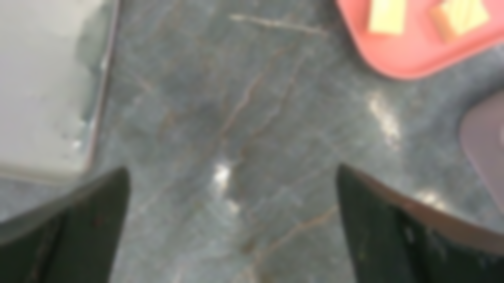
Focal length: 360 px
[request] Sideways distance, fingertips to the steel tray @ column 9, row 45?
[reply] Left: 16 cm
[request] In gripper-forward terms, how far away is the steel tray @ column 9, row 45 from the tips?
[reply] Around 13 cm
